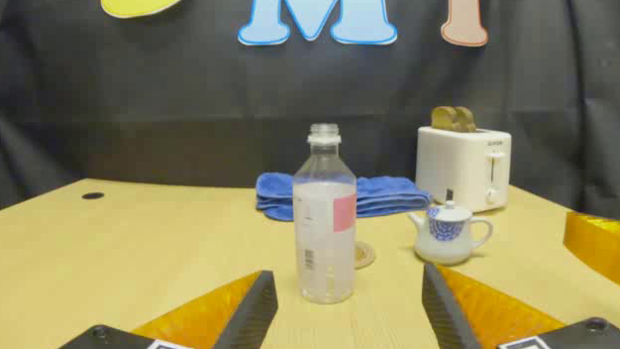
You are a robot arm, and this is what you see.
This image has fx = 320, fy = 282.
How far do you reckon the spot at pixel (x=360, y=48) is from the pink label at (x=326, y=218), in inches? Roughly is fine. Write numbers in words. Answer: Twenty-one inches
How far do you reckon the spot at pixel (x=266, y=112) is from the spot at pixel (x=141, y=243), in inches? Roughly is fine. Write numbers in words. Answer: Sixteen inches
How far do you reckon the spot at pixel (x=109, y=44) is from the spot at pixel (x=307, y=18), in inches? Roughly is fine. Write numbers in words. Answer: Twenty-two inches
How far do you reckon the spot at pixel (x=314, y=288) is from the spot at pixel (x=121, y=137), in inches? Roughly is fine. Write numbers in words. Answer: Twenty-seven inches
